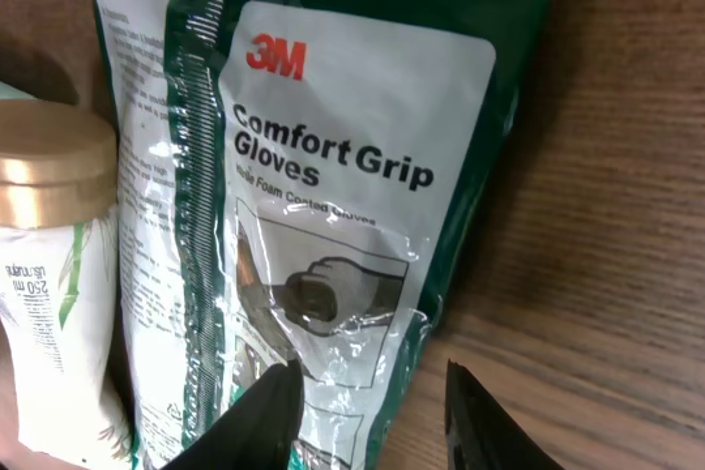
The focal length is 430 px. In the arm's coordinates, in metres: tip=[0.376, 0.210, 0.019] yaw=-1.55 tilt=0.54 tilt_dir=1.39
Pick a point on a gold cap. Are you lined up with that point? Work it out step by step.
Gold cap: pixel (31, 148)
Going straight down, the gripper lands at: (391, 357)
Gap right in the image ≈ -0.117 m
Gap up in the image ≈ 0.046 m
Image right, in the arm's axes = (cos(yaw), sin(yaw)) = (cos(-1.55), sin(-1.55)) = (0.021, -1.000)
Image up, in the arm's axes = (-sin(yaw), cos(yaw)) = (1.000, 0.021)
Move = gap right * image right + gap up * image up = -0.117 * (0.021, -1.000) + 0.046 * (1.000, 0.021) = (0.044, 0.118) m
Target = tip + move = (0.376, 0.210) + (0.044, 0.118) = (0.420, 0.328) m
Length of the move = sqrt(0.044^2 + 0.118^2) = 0.126 m
Lined up (within 0.02 m)? 0.126 >= 0.02, so no
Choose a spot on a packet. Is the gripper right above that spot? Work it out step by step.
Packet: pixel (307, 165)
Going straight down, the gripper lands at: (391, 357)
Gap right in the image ≈ -0.019 m
Gap up in the image ≈ 0.047 m
Image right, in the arm's axes = (cos(yaw), sin(yaw)) = (cos(-1.55), sin(-1.55)) = (0.021, -1.000)
Image up, in the arm's axes = (-sin(yaw), cos(yaw)) = (1.000, 0.021)
Move = gap right * image right + gap up * image up = -0.019 * (0.021, -1.000) + 0.047 * (1.000, 0.021) = (0.047, 0.020) m
Target = tip + move = (0.376, 0.210) + (0.047, 0.020) = (0.423, 0.230) m
Length of the move = sqrt(0.047^2 + 0.020^2) = 0.051 m
Lined up (within 0.02 m)? 0.051 >= 0.02, so no
